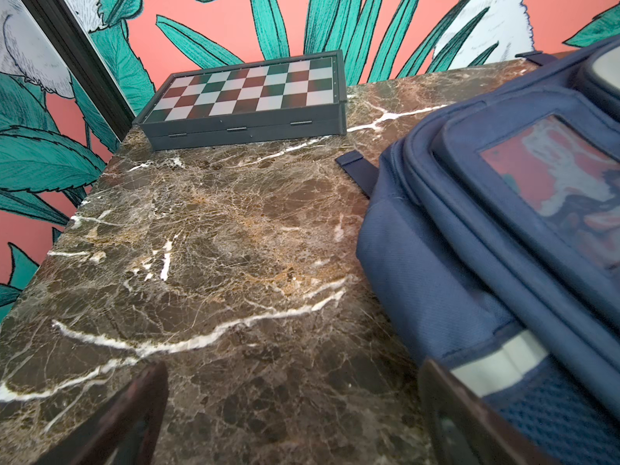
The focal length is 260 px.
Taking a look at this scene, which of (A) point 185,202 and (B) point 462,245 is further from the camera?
(A) point 185,202

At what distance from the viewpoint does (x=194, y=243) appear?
225mm

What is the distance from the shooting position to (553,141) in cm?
16.5

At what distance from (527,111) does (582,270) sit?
0.11 m

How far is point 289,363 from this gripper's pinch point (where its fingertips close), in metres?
0.07

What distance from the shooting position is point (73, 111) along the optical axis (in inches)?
12.64

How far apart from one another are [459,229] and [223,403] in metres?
0.16

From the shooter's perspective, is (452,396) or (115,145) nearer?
(452,396)

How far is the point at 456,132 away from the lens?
0.17 meters

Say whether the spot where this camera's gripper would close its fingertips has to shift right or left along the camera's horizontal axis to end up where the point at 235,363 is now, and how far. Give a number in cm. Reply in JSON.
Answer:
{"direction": "left", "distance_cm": 4.0}

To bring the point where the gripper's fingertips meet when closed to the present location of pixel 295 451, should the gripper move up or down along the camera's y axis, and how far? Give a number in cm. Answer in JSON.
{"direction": "down", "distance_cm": 5.7}

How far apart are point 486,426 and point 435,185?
0.12 meters

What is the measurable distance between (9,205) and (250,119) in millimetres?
259

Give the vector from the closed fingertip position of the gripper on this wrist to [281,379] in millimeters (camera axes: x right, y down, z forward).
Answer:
(-10, 34, 60)

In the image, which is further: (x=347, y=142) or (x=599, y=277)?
(x=347, y=142)

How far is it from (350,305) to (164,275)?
151 millimetres

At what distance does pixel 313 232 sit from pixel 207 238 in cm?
9.5

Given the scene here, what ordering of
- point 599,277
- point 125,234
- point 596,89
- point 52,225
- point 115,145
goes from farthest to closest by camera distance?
point 115,145 → point 52,225 → point 125,234 → point 596,89 → point 599,277

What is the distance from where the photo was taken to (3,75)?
0.25 m

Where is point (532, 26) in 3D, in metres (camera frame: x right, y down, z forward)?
(0.293, -0.255, 0.360)

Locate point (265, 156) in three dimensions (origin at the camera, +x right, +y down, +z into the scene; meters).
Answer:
(-0.051, -0.080, 0.288)

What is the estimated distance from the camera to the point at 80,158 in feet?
1.06

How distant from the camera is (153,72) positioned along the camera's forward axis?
36.1cm

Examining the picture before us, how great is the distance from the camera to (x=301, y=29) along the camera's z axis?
0.34m

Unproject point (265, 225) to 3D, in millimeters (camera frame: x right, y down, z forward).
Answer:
(-40, -6, 228)

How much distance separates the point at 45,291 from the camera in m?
0.21

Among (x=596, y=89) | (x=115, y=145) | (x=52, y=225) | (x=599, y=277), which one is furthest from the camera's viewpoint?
(x=115, y=145)
